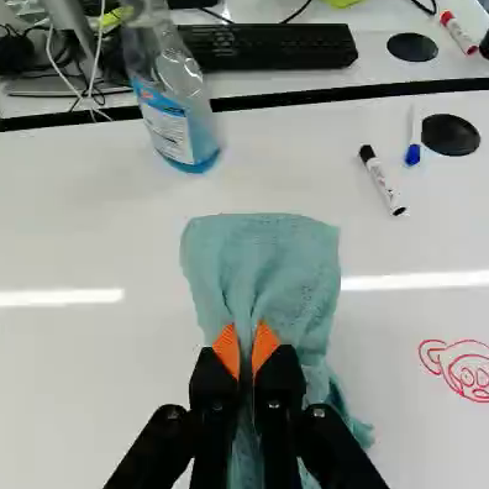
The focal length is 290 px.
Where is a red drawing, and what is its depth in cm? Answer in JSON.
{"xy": [473, 371], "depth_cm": 30.6}
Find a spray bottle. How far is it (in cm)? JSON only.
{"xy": [172, 122], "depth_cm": 36.2}
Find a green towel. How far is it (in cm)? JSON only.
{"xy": [263, 269], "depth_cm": 15.5}
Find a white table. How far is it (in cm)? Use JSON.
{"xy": [61, 399], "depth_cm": 31.4}
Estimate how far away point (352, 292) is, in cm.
34.8
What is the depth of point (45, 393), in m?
0.318
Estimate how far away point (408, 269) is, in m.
0.357
